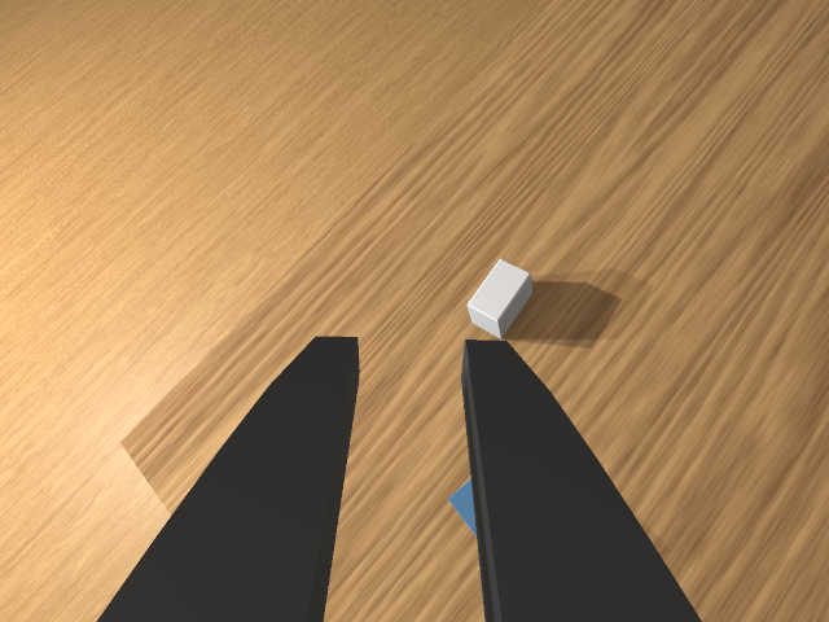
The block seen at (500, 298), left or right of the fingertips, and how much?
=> right: 2.8 inches
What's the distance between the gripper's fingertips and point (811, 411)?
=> 15.9 inches
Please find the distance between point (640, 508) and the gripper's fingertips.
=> 13.5 inches
